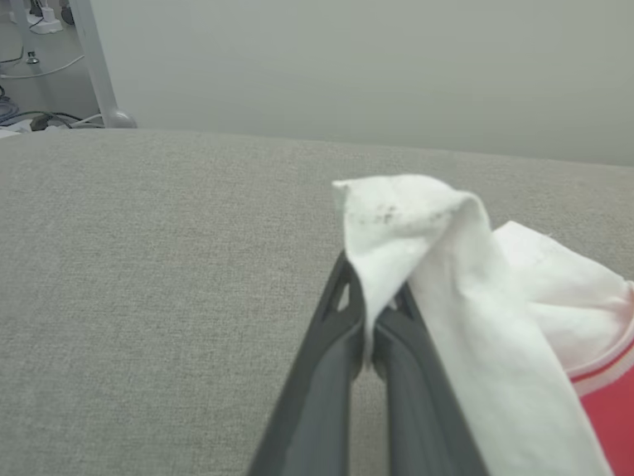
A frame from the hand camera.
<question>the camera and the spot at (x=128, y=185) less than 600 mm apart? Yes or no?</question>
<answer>Yes</answer>
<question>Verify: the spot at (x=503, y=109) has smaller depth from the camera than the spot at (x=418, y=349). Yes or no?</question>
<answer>No</answer>
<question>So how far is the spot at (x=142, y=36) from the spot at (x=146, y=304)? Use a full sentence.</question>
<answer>The estimated distance from the spot at (x=146, y=304) to the spot at (x=142, y=36) is 473 mm.</answer>
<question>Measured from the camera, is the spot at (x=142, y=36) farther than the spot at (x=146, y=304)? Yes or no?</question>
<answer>Yes</answer>
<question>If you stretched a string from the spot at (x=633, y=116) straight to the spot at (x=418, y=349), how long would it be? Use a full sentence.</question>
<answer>Going straight from the spot at (x=633, y=116) to the spot at (x=418, y=349) covers 733 mm.</answer>
